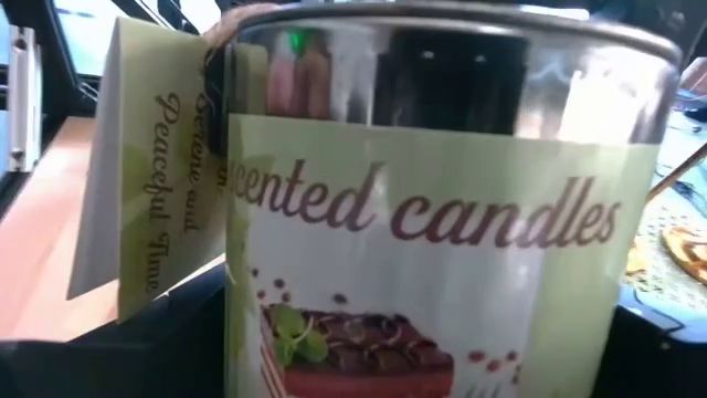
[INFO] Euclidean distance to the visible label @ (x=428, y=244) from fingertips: 6.0 centimetres
